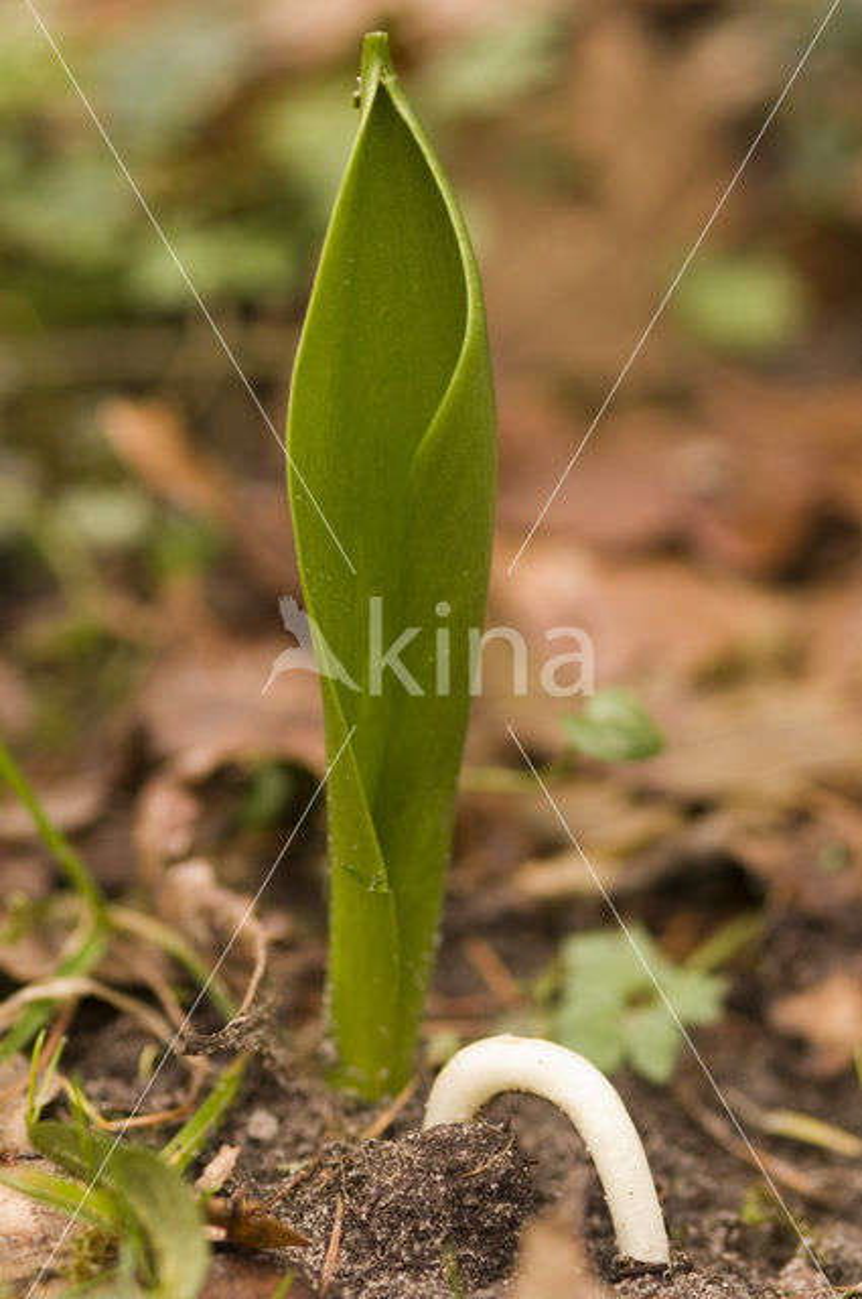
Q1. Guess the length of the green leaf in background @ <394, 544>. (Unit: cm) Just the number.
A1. 9.8

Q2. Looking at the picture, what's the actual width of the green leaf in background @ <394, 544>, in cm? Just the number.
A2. 1.7

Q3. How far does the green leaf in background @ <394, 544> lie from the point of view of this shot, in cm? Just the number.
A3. 20.0

